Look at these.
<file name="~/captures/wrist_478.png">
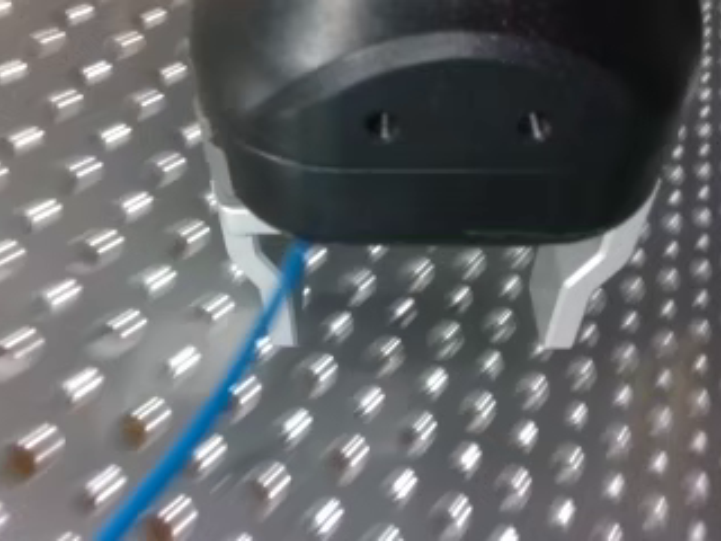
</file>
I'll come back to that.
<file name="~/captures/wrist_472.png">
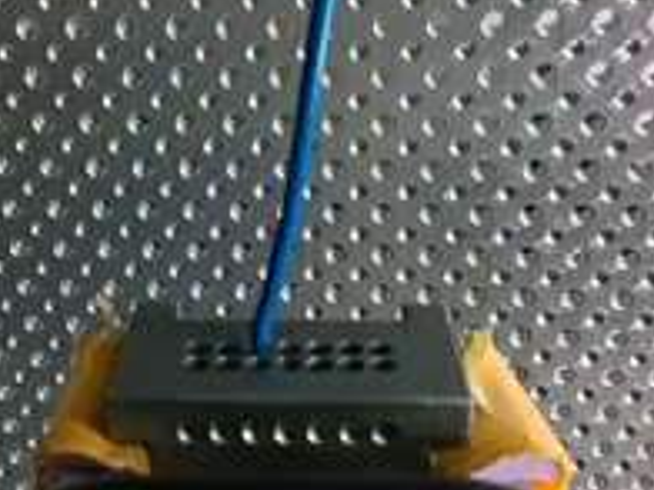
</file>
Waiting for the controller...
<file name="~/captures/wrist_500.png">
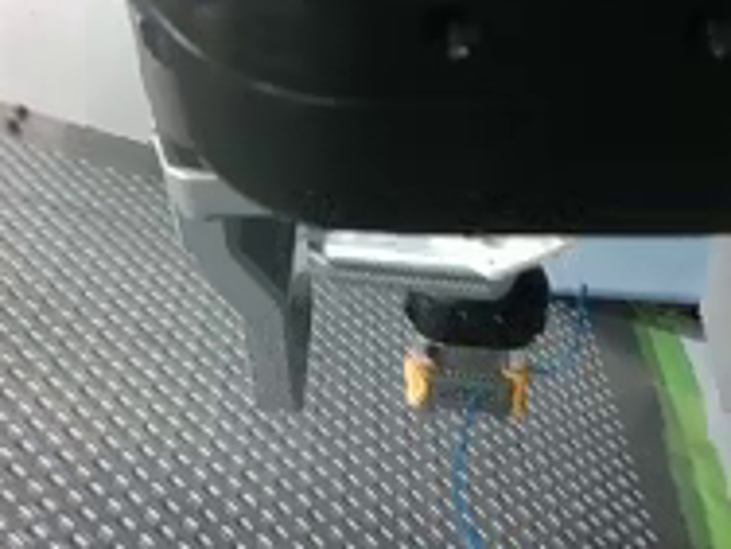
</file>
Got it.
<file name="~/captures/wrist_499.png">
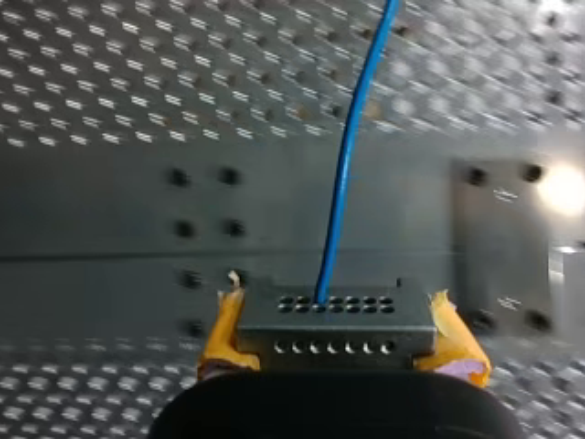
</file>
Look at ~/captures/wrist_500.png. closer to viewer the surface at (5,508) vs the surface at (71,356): The surface at (5,508)
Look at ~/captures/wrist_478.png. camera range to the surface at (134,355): 144 millimetres
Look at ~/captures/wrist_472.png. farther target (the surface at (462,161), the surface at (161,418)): The surface at (462,161)
